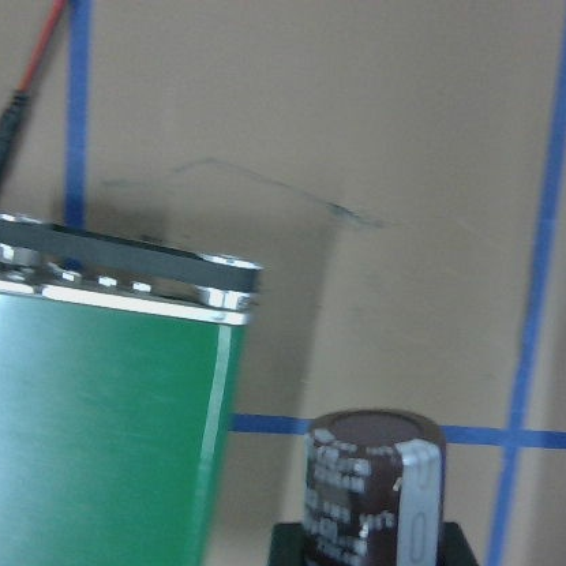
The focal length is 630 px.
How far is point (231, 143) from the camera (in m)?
0.31
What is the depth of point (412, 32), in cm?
30.2
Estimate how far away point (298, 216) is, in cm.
31.3
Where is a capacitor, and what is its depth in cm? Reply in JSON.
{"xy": [374, 460], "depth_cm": 12.4}
